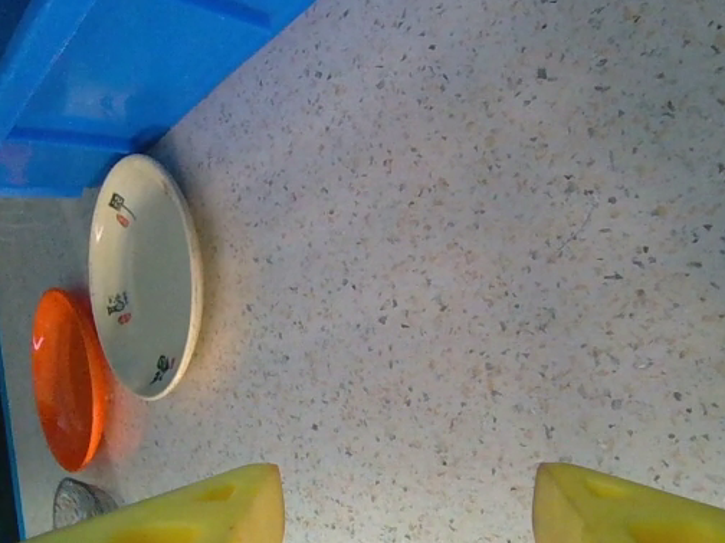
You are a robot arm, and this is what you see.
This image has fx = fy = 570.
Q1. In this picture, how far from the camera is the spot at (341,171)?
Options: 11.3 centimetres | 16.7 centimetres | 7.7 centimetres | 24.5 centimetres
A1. 24.5 centimetres

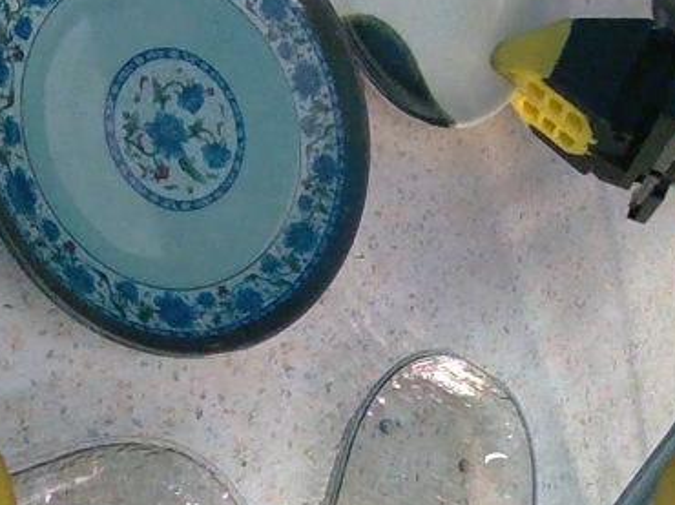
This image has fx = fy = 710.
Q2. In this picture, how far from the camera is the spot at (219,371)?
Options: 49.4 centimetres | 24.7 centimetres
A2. 24.7 centimetres

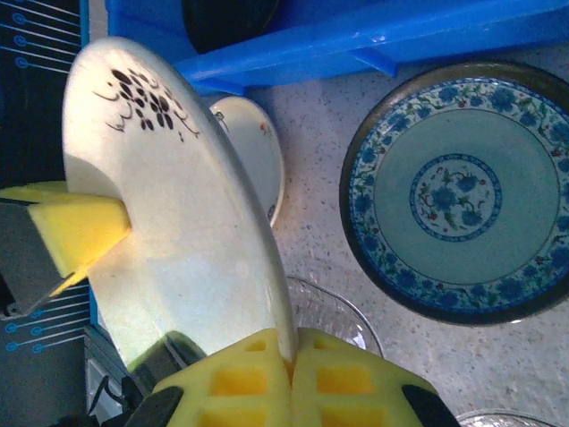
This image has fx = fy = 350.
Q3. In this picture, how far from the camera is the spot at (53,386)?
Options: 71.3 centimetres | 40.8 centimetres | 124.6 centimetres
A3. 71.3 centimetres

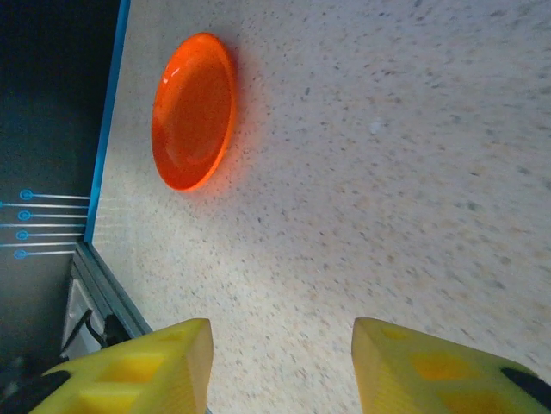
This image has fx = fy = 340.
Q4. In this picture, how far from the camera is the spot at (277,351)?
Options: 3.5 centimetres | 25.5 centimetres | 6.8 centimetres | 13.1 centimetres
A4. 25.5 centimetres

